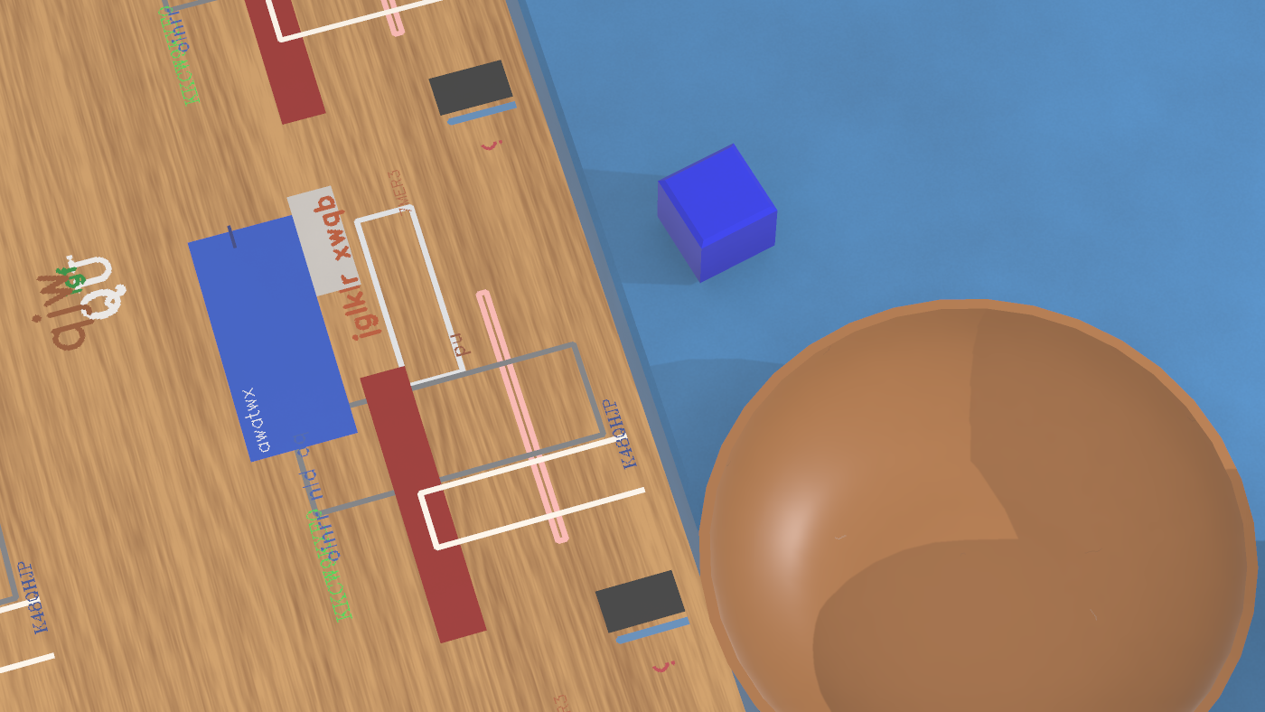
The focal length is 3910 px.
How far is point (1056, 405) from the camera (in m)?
1.116
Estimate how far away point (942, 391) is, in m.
1.119
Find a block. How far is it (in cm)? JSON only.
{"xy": [716, 212], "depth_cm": 113.1}
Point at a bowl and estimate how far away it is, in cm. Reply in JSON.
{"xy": [977, 524], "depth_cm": 111.3}
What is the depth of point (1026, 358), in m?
1.114
